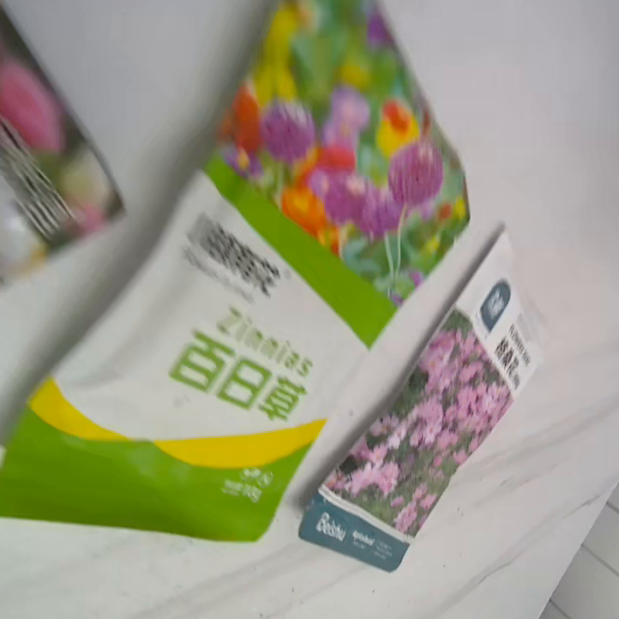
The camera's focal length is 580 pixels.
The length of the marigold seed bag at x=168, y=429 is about 178 millimetres.
